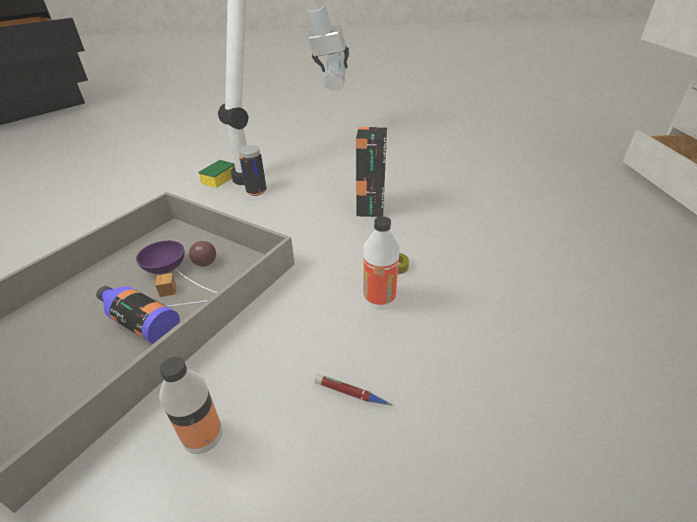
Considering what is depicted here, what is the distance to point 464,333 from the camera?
2.535 ft

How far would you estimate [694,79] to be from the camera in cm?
114.8

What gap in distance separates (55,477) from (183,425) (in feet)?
0.677

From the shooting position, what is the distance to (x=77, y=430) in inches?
23.10

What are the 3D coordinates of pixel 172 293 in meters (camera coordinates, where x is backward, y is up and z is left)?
(-0.863, -0.067, 0.363)

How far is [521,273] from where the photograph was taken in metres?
0.904

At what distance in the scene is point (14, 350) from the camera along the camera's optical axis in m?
0.756

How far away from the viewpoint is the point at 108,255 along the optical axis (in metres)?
0.972

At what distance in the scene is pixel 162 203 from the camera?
105.3 centimetres

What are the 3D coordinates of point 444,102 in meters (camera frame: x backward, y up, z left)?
(-1.804, 0.687, -0.416)

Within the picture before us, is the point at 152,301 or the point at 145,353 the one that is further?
the point at 152,301

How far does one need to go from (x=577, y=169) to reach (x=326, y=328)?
98.7 centimetres

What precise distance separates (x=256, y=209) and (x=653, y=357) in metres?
0.931

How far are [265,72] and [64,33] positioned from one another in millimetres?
943

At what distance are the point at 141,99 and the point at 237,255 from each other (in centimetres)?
136.7

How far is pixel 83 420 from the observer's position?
1.937 ft

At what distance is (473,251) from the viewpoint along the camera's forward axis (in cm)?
96.7

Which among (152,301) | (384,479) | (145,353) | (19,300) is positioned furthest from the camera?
(19,300)

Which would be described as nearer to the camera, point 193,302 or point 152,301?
point 152,301

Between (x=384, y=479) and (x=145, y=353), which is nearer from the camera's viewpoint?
(x=384, y=479)

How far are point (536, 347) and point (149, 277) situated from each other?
79.4 cm

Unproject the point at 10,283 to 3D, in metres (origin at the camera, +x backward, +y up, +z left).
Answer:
(-0.813, -0.043, 0.657)

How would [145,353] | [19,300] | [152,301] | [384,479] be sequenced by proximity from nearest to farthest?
1. [384,479]
2. [145,353]
3. [152,301]
4. [19,300]
